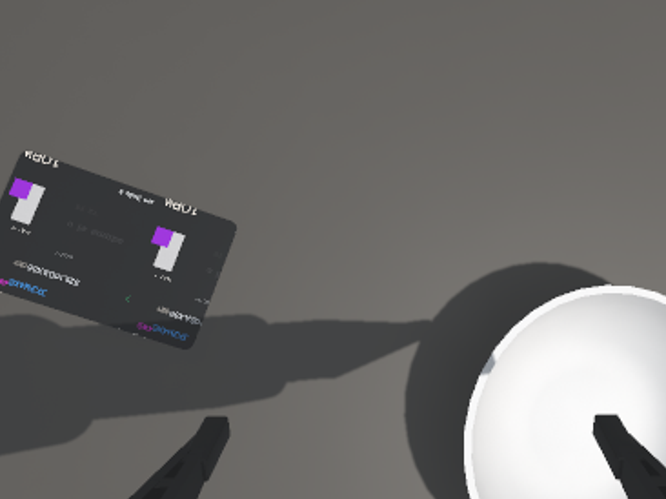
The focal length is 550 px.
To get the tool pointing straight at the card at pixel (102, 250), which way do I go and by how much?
12.0 centimeters left and 3.4 centimeters up in the tool frame.
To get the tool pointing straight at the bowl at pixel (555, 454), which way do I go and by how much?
6.2 centimeters right and 5.3 centimeters down in the tool frame.
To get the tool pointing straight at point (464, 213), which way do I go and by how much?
2.4 centimeters right and 4.2 centimeters up in the tool frame.
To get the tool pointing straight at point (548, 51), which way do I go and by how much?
6.3 centimeters right and 10.8 centimeters up in the tool frame.
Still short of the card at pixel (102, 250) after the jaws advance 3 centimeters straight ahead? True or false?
true
